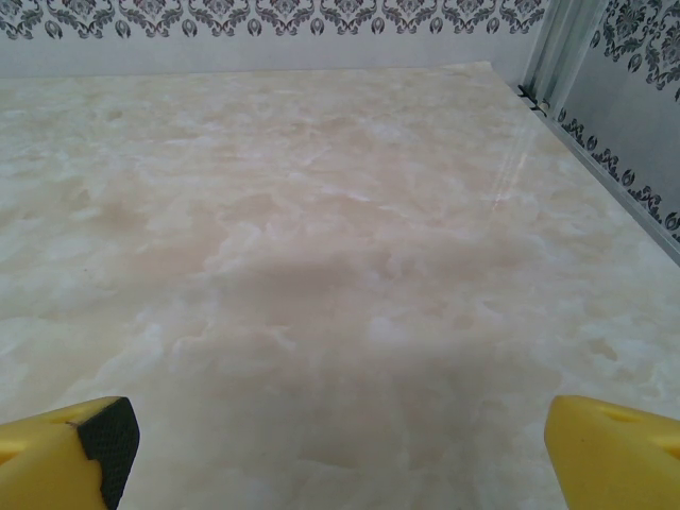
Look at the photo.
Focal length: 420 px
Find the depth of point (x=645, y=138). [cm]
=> 35.2
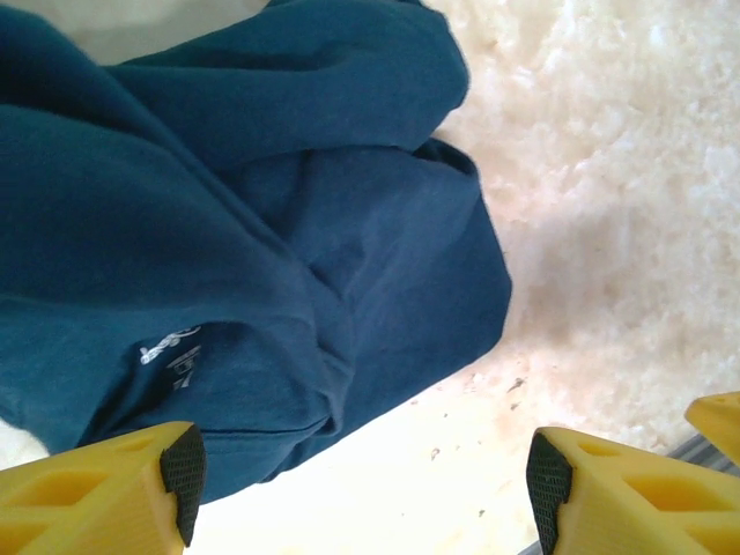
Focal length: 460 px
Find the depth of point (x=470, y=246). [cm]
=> 28.0
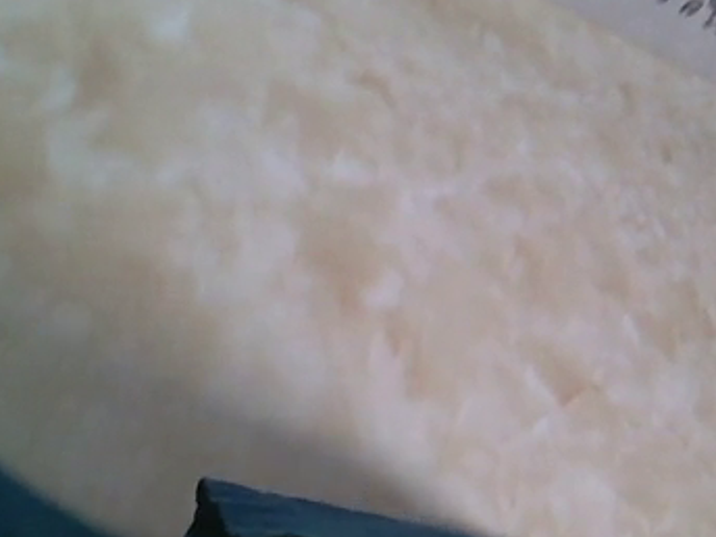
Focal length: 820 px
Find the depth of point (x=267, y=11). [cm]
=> 37.8
